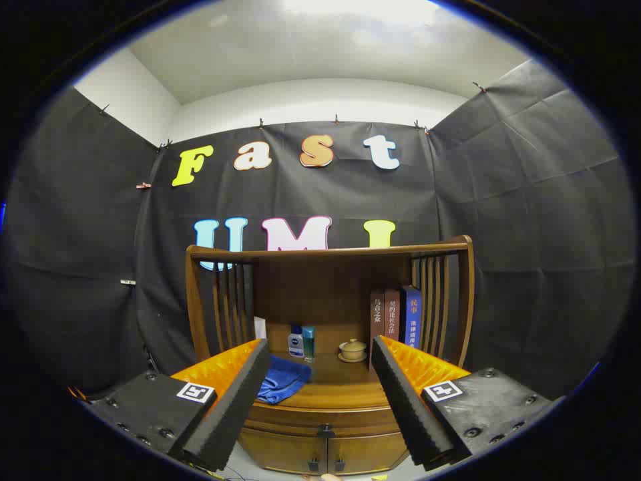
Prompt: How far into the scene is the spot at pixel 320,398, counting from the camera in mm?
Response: 360

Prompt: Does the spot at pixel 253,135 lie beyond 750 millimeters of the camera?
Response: Yes.

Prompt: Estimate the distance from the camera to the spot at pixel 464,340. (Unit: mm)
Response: 295

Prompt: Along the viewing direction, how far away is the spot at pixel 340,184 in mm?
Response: 1077

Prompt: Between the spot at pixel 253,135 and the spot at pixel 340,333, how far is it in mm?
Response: 1323

